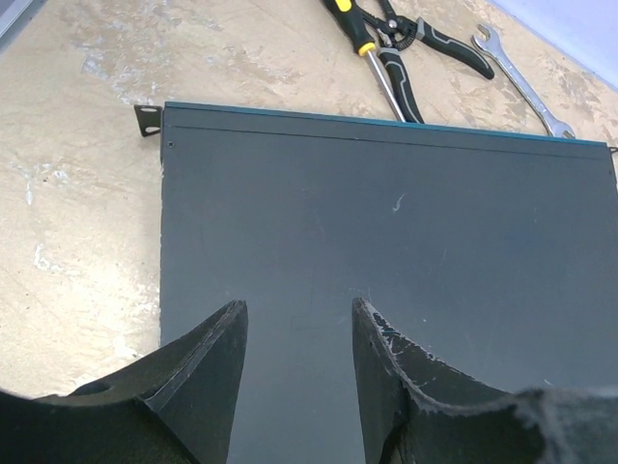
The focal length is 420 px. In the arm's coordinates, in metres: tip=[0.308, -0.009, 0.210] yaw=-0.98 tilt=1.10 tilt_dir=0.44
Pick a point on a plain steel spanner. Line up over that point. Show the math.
Plain steel spanner: at (549, 123)
Where the gripper would land: (239, 324)
Offset right in the picture ~ 0.336 m
Offset up in the picture ~ 0.228 m
Picture right, in the arm's axes = (cos(yaw), sin(yaw)) = (cos(-0.98), sin(-0.98)) = (0.557, -0.830)
Picture up, in the arm's axes = (-sin(yaw), cos(yaw)) = (0.830, 0.557)
Move = offset right * picture right + offset up * picture up = 0.336 * (0.557, -0.830) + 0.228 * (0.830, 0.557) = (0.376, -0.152) m
Target = tip + move = (0.308, -0.009) + (0.376, -0.152) = (0.684, -0.161) m
Length of the move = sqrt(0.376**2 + (-0.152)**2) = 0.406 m
Lined up before the move (within 0.02 m)? 0.406 >= 0.02, so no
